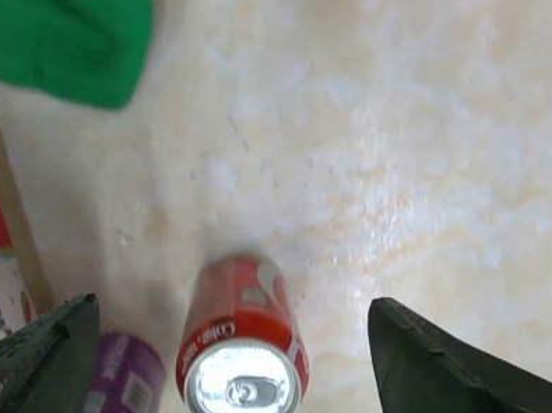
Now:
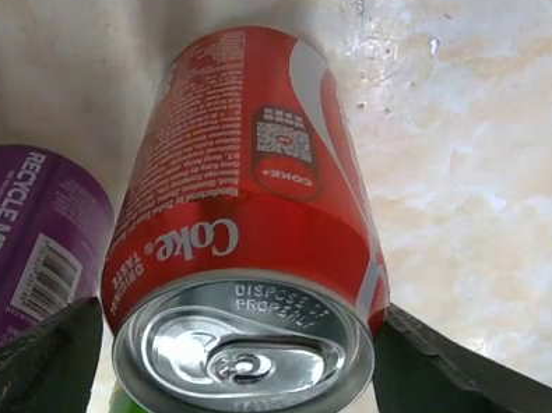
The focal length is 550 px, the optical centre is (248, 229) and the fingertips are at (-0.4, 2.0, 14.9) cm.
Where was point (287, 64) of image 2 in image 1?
[255, 271]
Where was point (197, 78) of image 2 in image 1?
[212, 279]
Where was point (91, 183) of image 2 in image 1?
[153, 353]
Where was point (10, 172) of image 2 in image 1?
[112, 344]
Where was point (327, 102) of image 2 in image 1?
[278, 287]
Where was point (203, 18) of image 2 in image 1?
[214, 255]
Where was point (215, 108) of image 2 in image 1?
[224, 289]
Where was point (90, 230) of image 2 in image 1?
[154, 375]
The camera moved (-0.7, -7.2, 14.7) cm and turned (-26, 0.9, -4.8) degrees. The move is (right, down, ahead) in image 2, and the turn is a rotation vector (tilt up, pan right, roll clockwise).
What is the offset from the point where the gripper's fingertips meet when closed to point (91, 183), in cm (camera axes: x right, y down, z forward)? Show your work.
Same point in image 1: (153, 353)
Lens distortion: small
Corrected for the turn = (153, 353) rotated by (26, -0.9, 4.8) degrees = (144, 90)
Disparity in y = 90 - 183 = -93 px
Pixels from centre = 90 - 229 = -139 px
Depth = (focal length * move down - pixels from centre * move ahead) / disparity = (550 * (-7.2) - (-139) * 14.7) / (-93) = (-3960 - (-2043.3)) / (-93) = -1916.7 / (-93) = 20.6 cm
Right of the camera = (x - centre x) * depth / focal length = (91 - 248) * 20.6 / 550 = -5.9 cm
Down from the camera = (y - centre y) * depth / focal length = (183 - 229) * 20.6 / 550 = -1.7 cm
Offset = (right, down, depth) - fingertips = (-5.9, -1.7, 20.6) - (-0.4, 2.0, 14.9) = (-5.5, -3.7, 5.7) cm
Between the fingers? no
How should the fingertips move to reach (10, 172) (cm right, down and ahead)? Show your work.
Same point in image 1: (112, 344)
Lens distortion: small
Corrected for the turn = (112, 344) rotated by (26, -0.9, 4.8) degrees = (102, 78)
Disparity in y = 78 - 172 = -94 px
Pixels from centre = 78 - 229 = -151 px
Depth = (focal length * move down - pixels from centre * move ahead) / disparity = (550 * (-7.2) - (-151) * 14.7) / (-94) = (-3960 - (-2219.7)) / (-94) = -1740.3 / (-94) = 18.5 cm
Right of the camera = (x - centre x) * depth / focal length = (10 - 248) * 18.5 / 550 = -8.0 cm
Down from the camera = (y - centre y) * depth / focal length = (172 - 229) * 18.5 / 550 = -1.9 cm
Offset = (right, down, depth) - fingertips = (-8.0, -1.9, 18.5) - (-0.4, 2.0, 14.9) = (-7.6, -3.9, 3.6) cm
Between the fingers? no
